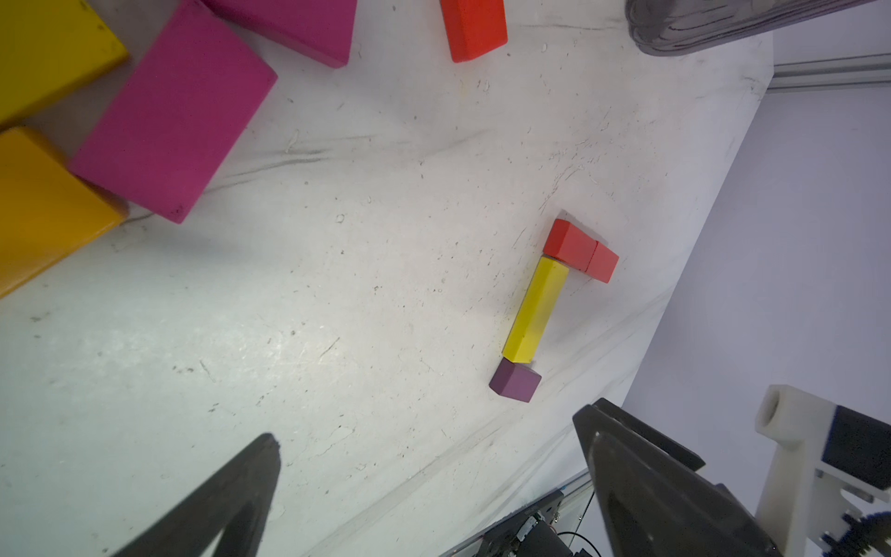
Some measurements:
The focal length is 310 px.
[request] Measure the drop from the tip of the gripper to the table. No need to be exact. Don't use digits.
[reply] ten centimetres
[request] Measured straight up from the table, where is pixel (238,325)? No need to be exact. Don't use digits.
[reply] zero centimetres
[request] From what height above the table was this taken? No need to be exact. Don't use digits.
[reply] fifteen centimetres
